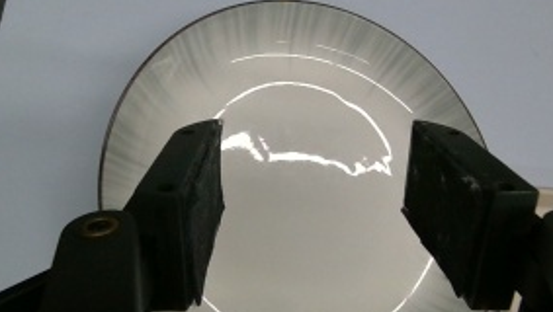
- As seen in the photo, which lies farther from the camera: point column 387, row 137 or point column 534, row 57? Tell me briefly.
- Point column 534, row 57 is further.
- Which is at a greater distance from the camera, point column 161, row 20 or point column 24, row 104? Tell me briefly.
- Point column 161, row 20 is further away.
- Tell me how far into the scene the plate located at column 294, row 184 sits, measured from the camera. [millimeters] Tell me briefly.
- About 206 millimetres.
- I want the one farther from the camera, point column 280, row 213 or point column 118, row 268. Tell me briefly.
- Point column 280, row 213, it's more distant.
